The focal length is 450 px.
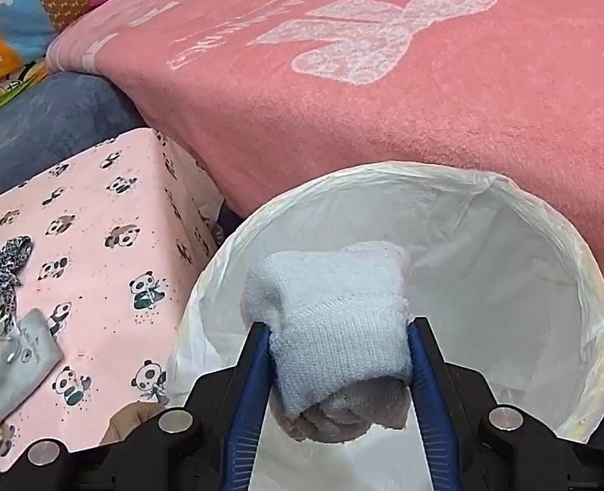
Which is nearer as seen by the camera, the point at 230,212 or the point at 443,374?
the point at 443,374

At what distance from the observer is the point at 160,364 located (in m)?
0.258

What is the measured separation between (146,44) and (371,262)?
654 mm

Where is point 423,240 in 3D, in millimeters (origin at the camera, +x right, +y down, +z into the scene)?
(92, -4, 334)

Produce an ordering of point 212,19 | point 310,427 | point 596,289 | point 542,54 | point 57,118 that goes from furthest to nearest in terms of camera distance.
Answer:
point 57,118 > point 212,19 > point 542,54 > point 596,289 > point 310,427

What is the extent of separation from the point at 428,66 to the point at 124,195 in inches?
11.88

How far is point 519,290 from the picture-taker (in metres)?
0.292

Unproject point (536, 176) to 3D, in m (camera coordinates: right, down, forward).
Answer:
(0.143, -0.042, 0.247)

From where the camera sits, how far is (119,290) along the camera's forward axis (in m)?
0.314

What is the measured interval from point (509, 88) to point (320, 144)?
163 mm

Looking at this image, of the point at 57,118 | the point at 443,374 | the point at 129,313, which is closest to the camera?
the point at 443,374

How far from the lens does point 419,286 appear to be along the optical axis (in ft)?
1.206

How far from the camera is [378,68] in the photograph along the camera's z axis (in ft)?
1.206

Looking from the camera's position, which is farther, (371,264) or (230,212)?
(230,212)

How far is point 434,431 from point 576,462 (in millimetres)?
29

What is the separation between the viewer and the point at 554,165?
24.1cm

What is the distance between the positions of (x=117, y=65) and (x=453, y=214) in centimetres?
61.8

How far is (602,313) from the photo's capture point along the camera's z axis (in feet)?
0.616

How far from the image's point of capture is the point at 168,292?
0.304m

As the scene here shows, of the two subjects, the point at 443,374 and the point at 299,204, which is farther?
the point at 299,204

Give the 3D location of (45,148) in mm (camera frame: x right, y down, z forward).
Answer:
(-461, -166, 699)

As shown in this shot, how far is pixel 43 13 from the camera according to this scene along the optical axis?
34.27 inches

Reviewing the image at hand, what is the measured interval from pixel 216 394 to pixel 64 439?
21.5cm
